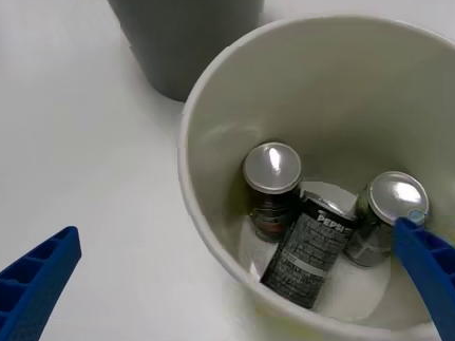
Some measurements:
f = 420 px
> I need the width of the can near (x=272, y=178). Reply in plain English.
0.042 m or so.
